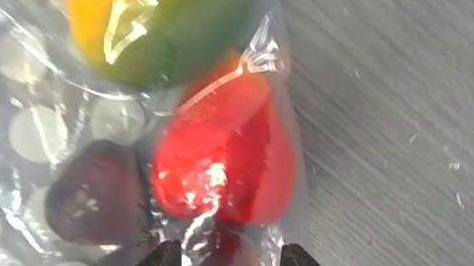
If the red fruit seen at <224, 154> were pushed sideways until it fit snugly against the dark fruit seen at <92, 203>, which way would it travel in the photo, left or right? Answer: Left.
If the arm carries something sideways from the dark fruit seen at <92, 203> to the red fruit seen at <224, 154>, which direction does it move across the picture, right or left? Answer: Right.
